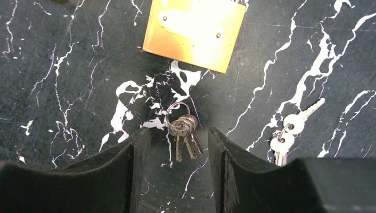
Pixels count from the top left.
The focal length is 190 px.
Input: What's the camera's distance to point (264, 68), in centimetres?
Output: 16.4 centimetres
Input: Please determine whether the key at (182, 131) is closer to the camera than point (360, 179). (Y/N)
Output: N
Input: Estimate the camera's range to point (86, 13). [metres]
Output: 0.147 metres
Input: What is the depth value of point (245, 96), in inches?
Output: 6.7 inches
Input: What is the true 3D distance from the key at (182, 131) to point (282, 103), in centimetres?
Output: 9.5 centimetres
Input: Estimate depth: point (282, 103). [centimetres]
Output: 17.4 centimetres
